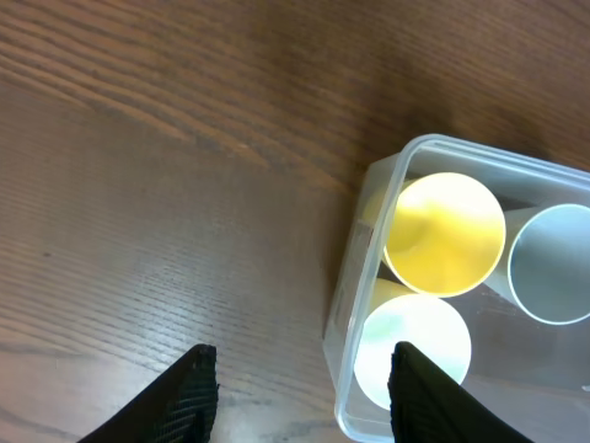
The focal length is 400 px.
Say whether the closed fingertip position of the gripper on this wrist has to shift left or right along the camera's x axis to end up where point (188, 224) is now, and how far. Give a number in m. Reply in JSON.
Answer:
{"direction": "left", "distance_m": 0.081}

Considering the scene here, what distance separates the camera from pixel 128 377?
1.022 feet

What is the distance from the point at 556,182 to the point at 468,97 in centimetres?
10.7

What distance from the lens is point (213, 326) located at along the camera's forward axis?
316mm

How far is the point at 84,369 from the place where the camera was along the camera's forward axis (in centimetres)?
30.6

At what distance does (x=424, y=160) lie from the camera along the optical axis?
0.780ft

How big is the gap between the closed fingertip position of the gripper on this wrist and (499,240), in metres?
0.196

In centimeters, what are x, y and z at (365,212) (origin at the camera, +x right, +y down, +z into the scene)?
(4.9, -0.6, 28.0)

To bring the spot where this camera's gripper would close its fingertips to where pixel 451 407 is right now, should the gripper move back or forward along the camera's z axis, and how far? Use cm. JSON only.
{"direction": "back", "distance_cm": 3.3}

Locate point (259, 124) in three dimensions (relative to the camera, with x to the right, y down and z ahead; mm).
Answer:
(-27, -74, 305)

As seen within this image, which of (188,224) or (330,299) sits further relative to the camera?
(330,299)

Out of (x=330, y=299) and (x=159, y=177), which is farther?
(x=330, y=299)

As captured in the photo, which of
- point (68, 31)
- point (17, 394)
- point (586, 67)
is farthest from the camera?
point (586, 67)

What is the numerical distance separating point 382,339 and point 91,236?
0.221 meters

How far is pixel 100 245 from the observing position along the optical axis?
29.9cm

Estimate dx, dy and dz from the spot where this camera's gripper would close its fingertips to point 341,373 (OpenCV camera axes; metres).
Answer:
(0.028, 0.056, 0.140)

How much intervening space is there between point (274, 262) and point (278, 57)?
0.158 meters

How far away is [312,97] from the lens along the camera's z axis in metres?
0.309

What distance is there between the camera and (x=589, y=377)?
14.48 inches

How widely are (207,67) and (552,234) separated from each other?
275 millimetres

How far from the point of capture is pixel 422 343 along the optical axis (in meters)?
0.254

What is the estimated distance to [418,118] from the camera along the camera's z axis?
32.1 centimetres

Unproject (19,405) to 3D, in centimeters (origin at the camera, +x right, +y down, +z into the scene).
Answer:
(-21.2, 14.1, 30.2)

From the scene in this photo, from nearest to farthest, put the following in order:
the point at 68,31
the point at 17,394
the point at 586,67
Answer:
1. the point at 68,31
2. the point at 17,394
3. the point at 586,67

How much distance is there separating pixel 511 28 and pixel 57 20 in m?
0.349

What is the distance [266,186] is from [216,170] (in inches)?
1.55
